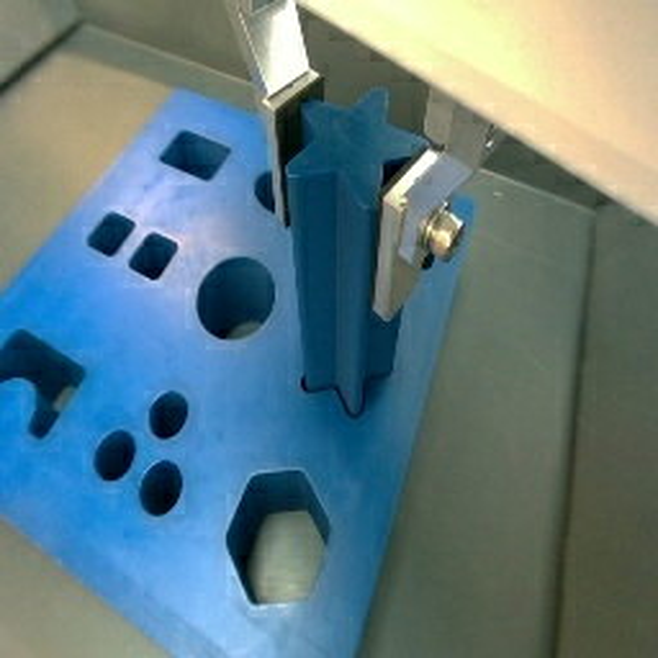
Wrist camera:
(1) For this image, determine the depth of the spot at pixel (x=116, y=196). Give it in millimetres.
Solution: 252
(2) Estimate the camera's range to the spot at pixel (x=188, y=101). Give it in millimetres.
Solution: 292
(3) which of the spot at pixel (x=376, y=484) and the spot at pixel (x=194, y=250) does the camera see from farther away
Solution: spot at pixel (x=194, y=250)
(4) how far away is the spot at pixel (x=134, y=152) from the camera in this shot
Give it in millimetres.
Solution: 269
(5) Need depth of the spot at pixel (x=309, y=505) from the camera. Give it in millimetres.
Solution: 197
